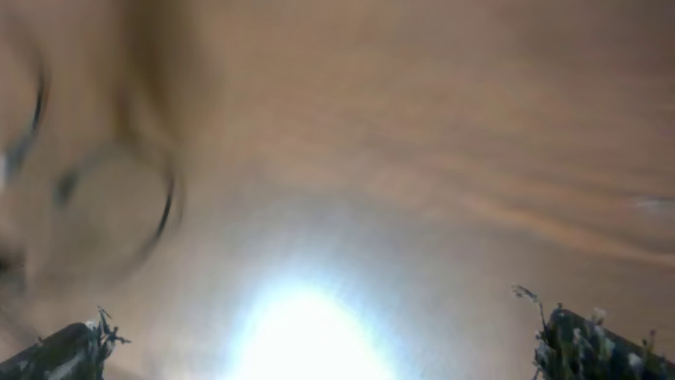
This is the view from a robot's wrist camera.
> At what distance from the camera does the spot at pixel (383, 80) appear? Give it in inches. Round it. Tell me briefly.
The camera is separated from the spot at pixel (383, 80) by 15 inches.
> What is the depth value of the spot at pixel (306, 29)? Give it in inches. Round it. Tell me briefly.
The camera sees the spot at pixel (306, 29) at a depth of 15 inches.
> Is the spot at pixel (264, 272) at less than 40 inches from the camera?
Yes
> Depth ordering question: the spot at pixel (635, 61) in front of the spot at pixel (2, 53) relative to the camera?
Yes
> depth from camera for the spot at pixel (83, 302)
Give it in inches. Round it. Tell me briefly.
The spot at pixel (83, 302) is at a depth of 17 inches.
> From where this photo was taken, how far away is the spot at pixel (188, 173)? Give it in inches. Round it. Tell me briefly.
In camera coordinates, the spot at pixel (188, 173) has a depth of 16 inches.
